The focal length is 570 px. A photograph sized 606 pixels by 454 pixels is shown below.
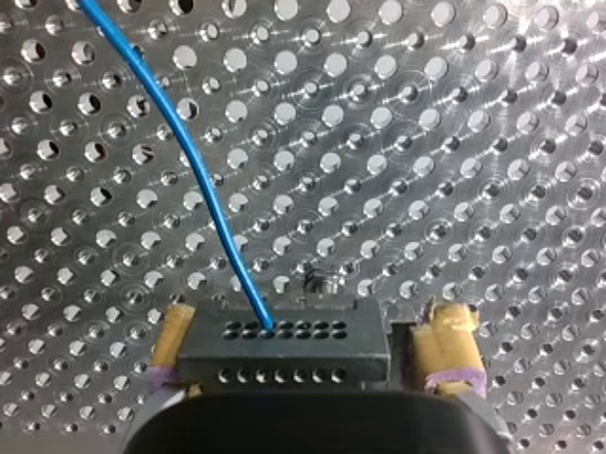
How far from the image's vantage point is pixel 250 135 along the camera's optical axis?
240 mm

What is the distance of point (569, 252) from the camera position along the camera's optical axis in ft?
0.84

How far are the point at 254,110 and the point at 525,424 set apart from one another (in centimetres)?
21.1

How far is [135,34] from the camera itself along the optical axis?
8.90 inches

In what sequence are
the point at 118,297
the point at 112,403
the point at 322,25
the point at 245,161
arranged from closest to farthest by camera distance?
the point at 322,25 < the point at 245,161 < the point at 118,297 < the point at 112,403

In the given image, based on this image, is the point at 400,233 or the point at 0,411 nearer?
the point at 400,233

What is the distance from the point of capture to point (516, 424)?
11.60 inches

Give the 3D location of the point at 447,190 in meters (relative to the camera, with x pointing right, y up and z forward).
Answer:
(0.063, 0.016, 0.247)

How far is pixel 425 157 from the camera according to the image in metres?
0.24

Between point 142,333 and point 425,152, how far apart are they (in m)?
0.16

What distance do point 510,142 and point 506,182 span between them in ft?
0.06

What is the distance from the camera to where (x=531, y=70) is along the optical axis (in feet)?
0.75

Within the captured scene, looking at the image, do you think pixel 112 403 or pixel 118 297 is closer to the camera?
pixel 118 297

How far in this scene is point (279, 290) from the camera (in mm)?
268

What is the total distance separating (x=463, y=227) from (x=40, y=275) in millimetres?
195

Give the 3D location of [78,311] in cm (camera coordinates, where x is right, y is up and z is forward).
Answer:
(-10.7, -4.0, 27.4)

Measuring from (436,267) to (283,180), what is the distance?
0.08 metres

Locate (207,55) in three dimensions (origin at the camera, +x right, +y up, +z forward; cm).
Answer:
(-3.8, 6.8, 22.8)

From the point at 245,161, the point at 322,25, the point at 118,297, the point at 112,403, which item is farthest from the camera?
the point at 112,403

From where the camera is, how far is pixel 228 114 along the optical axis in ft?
0.78

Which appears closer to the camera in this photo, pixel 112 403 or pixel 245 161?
pixel 245 161

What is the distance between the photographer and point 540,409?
0.29 meters

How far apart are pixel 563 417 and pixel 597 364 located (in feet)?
0.11
